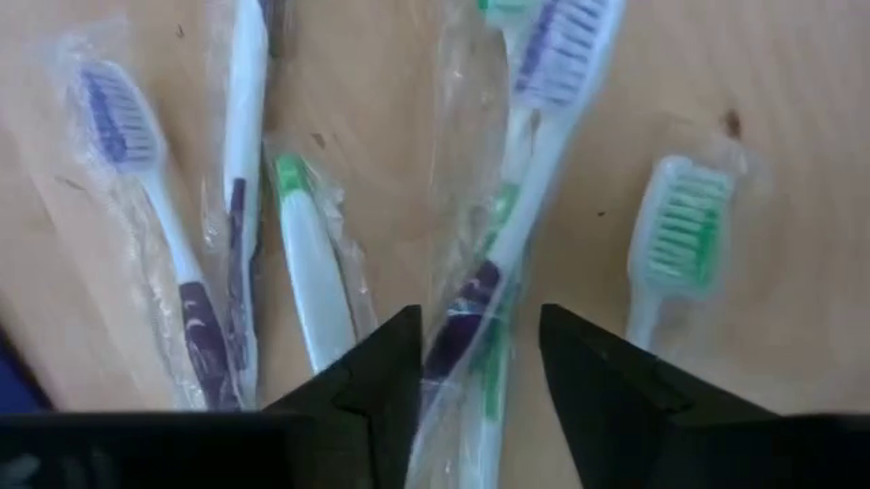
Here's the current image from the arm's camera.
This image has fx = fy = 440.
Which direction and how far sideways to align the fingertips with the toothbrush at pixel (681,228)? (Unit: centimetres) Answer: My estimate is 4.3 cm right.
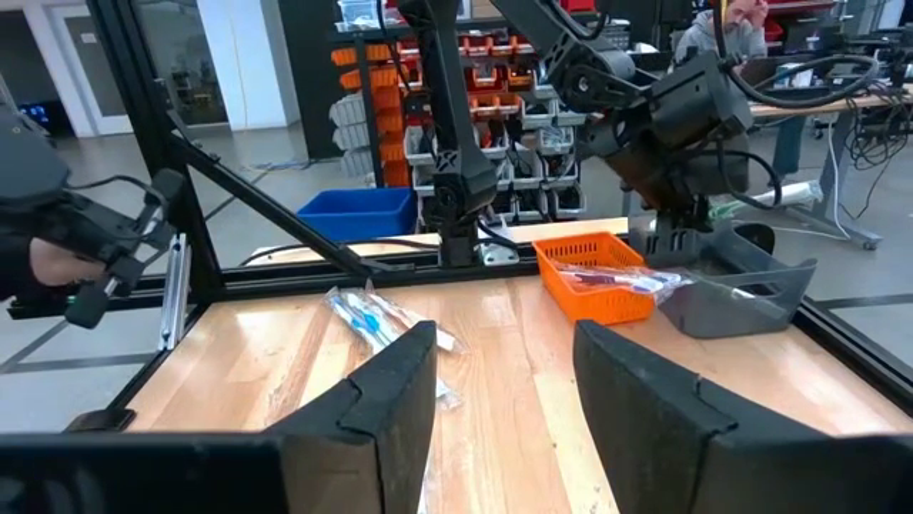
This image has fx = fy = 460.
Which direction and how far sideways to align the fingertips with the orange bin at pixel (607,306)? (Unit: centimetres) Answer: My estimate is 15.4 cm right.
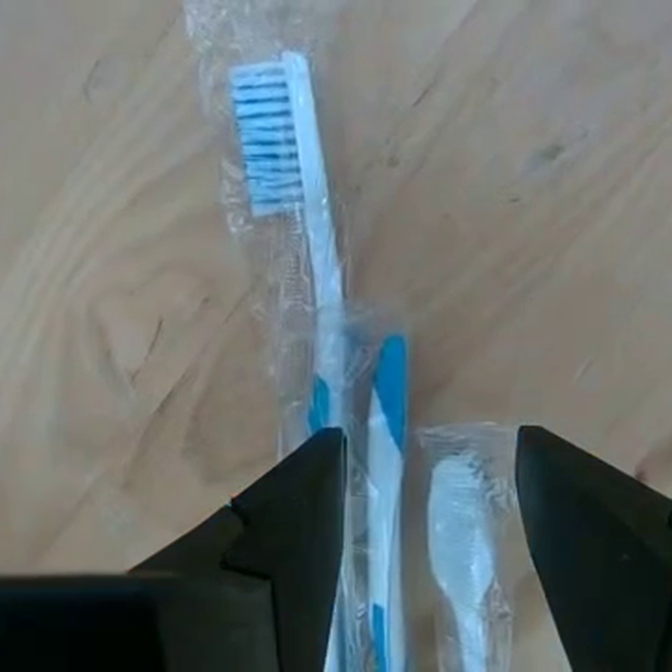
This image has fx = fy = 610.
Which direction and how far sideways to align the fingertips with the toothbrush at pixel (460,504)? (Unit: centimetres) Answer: My estimate is 1.1 cm right.
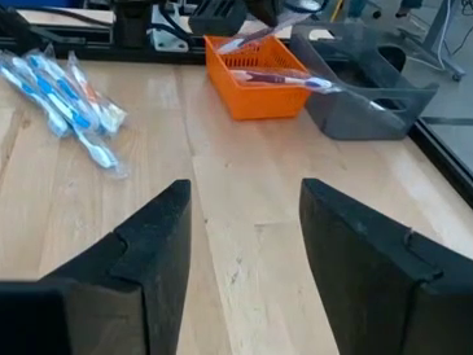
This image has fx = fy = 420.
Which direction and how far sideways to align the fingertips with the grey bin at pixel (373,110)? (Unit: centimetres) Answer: My estimate is 19.4 cm right.
